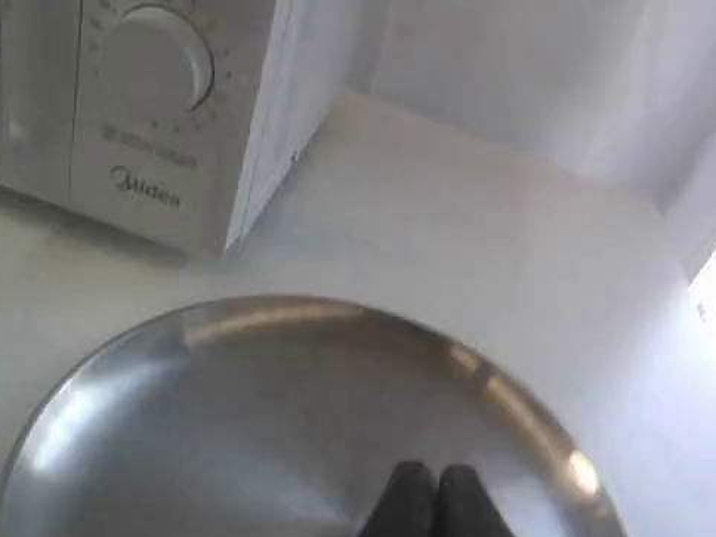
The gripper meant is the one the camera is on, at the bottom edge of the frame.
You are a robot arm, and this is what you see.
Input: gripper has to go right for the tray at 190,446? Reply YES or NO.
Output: NO
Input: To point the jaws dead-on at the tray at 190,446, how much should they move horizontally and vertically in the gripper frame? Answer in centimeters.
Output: Move the gripper 10.1 cm to the left and 8.1 cm down.
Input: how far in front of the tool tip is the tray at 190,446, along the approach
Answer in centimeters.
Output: 16.8 cm from the fingertips.
